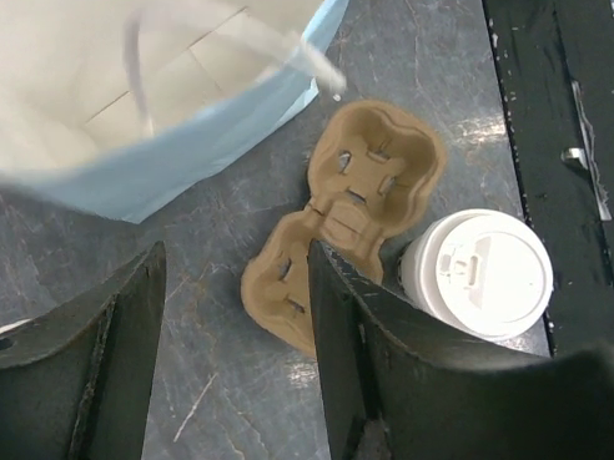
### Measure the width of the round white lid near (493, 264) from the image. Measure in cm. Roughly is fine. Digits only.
8

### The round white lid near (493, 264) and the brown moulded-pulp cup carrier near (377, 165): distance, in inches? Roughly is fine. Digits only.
6

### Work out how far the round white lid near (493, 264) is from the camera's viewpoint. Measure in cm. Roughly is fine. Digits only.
32

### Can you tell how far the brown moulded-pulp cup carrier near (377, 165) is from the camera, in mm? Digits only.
447

